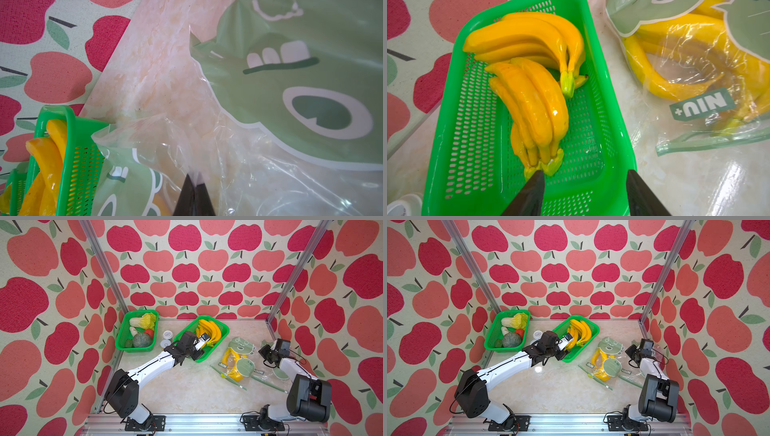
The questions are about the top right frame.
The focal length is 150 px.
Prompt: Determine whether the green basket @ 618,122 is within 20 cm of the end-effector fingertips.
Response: yes

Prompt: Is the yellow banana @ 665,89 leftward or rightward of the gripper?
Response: right

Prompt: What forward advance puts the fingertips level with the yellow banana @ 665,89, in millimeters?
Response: about 151 mm

